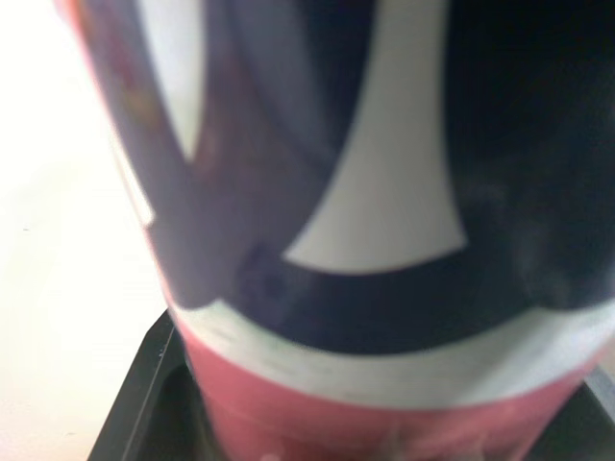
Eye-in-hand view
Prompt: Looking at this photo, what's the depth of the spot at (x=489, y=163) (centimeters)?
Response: Roughly 4.8 cm.

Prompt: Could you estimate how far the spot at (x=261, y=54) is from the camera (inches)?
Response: Roughly 1.8 in.

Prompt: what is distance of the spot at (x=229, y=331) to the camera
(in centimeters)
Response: Roughly 5.8 cm.

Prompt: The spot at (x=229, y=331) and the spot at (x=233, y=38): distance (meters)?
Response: Roughly 0.041 m.

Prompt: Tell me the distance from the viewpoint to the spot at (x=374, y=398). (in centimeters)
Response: Roughly 5.4 cm.

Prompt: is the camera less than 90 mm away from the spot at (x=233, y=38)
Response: Yes.

